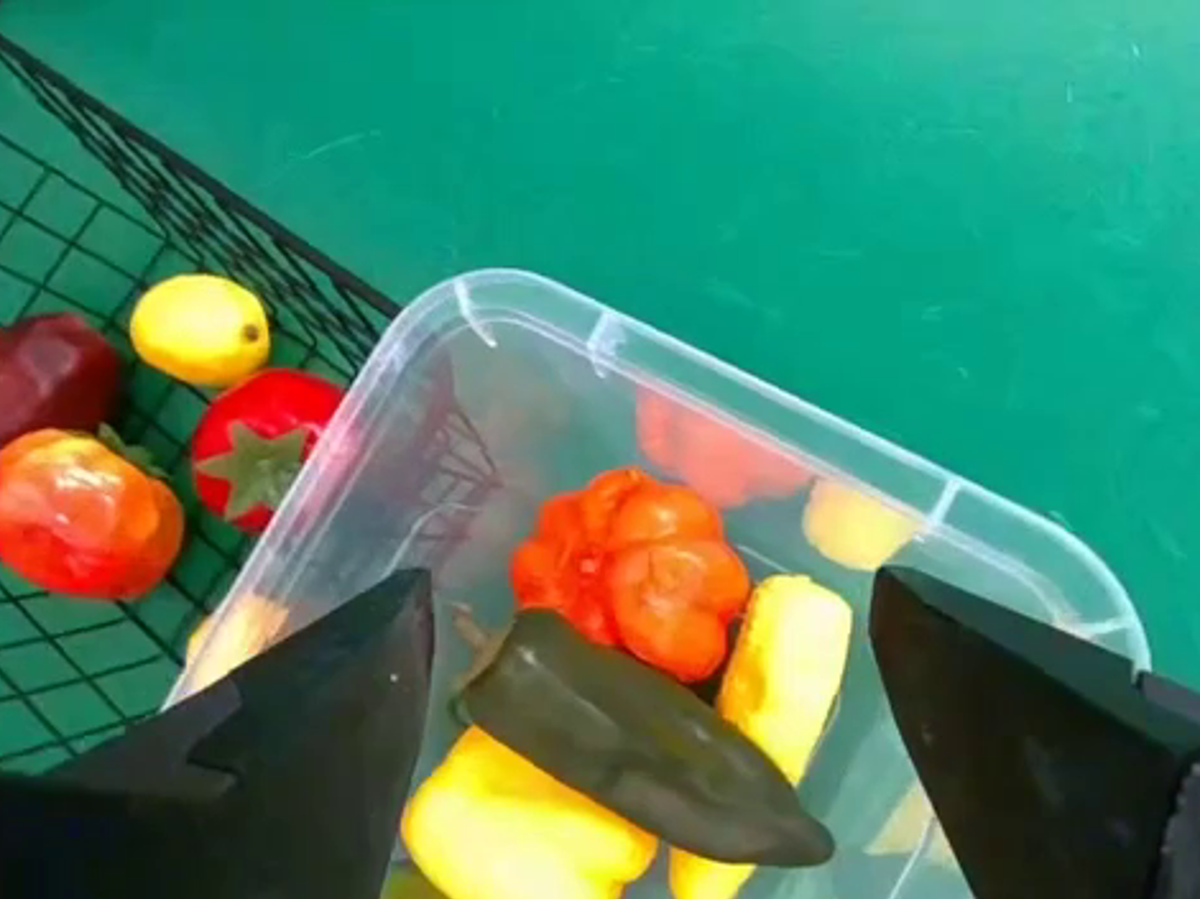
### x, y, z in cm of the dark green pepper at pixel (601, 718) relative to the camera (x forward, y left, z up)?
(21.4, -0.3, -6.6)

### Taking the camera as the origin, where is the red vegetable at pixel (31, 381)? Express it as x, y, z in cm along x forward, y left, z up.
(35.3, 23.9, 3.4)

